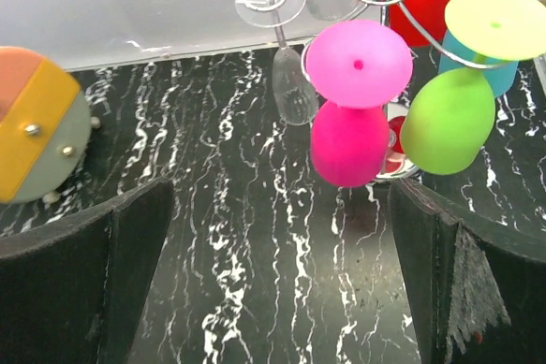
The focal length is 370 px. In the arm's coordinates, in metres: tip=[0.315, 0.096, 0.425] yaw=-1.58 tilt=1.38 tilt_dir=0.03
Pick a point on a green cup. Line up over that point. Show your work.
Green cup: pixel (448, 124)
Where the gripper would land: (353, 294)
Gap right in the image ≈ 0.110 m
Gap up in the image ≈ 0.111 m
Image right, in the arm's axes = (cos(yaw), sin(yaw)) = (cos(-1.58), sin(-1.58)) = (-0.009, -1.000)
Image up, in the arm's axes = (-sin(yaw), cos(yaw)) = (1.000, -0.009)
Move = gap right * image right + gap up * image up = 0.110 * (-0.009, -1.000) + 0.111 * (1.000, -0.009) = (0.110, -0.111) m
New position = tip + move = (0.315, 0.096) + (0.110, -0.111) = (0.425, -0.015) m
Length of the move = sqrt(0.110^2 + (-0.111)^2) = 0.156 m
Lined up to begin with (within 0.02 m)? 0.156 >= 0.02, so no
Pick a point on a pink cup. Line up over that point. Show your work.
Pink cup: pixel (348, 138)
Where the gripper would land: (353, 294)
Gap right in the image ≈ 0.022 m
Gap up in the image ≈ 0.102 m
Image right, in the arm's axes = (cos(yaw), sin(yaw)) = (cos(-1.58), sin(-1.58)) = (-0.009, -1.000)
Image up, in the arm's axes = (-sin(yaw), cos(yaw)) = (1.000, -0.009)
Move = gap right * image right + gap up * image up = 0.022 * (-0.009, -1.000) + 0.102 * (1.000, -0.009) = (0.102, -0.023) m
New position = tip + move = (0.315, 0.096) + (0.102, -0.023) = (0.417, 0.073) m
Length of the move = sqrt(0.102^2 + (-0.023)^2) = 0.105 m
Lined up to begin with (within 0.02 m)? 0.105 >= 0.02, so no
